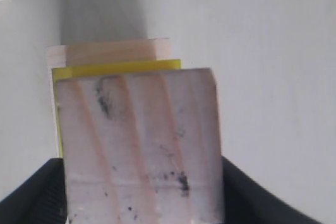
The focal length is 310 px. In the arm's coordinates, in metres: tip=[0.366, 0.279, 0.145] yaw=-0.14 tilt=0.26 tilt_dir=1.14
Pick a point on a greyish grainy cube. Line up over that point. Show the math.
Greyish grainy cube: at (140, 152)
Spot straight below the gripper: (137, 181)
Error right in the image ~ -0.001 m
Error up in the image ~ 0.016 m
Image right, in the arm's axes = (cos(yaw), sin(yaw)) = (cos(-0.14), sin(-0.14)) = (0.990, -0.140)
Image up, in the arm's axes = (-sin(yaw), cos(yaw)) = (0.140, 0.990)
Move = error right * image right + error up * image up = -0.001 * (0.990, -0.140) + 0.016 * (0.140, 0.990) = (0.001, 0.016) m
Target = tip + move = (0.366, 0.279) + (0.001, 0.016) = (0.367, 0.295) m
Length of the move = sqrt(0.001**2 + 0.016**2) = 0.016 m
Lined up before moving (within 0.02 m)? 0.016 < 0.02, so yes
